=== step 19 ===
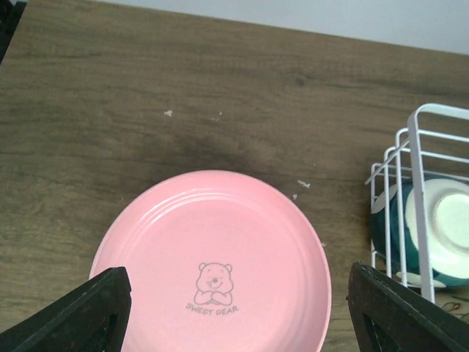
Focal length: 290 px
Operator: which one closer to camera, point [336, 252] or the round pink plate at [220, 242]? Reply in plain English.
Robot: The round pink plate at [220, 242], by the look of it.
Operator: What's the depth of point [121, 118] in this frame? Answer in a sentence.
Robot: It's 13 inches away.
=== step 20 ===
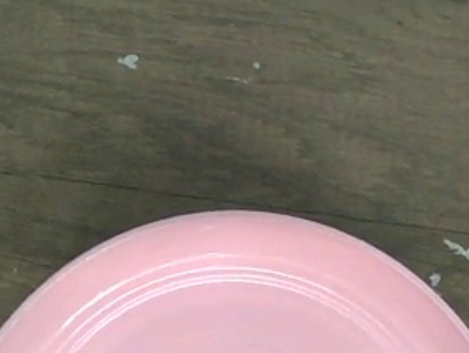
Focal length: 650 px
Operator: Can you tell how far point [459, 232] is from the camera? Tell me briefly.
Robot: 12 inches.
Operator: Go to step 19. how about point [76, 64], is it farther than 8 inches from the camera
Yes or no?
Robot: Yes
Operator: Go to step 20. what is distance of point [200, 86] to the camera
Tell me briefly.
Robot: Somewhere near 13 inches.
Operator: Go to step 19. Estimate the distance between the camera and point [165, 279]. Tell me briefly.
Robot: Looks like 10 inches.
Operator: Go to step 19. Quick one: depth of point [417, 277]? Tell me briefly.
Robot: 11 inches.
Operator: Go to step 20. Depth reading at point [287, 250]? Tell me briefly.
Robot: 9 inches from the camera.
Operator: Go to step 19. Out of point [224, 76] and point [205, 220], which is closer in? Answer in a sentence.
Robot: Point [205, 220] is closest.
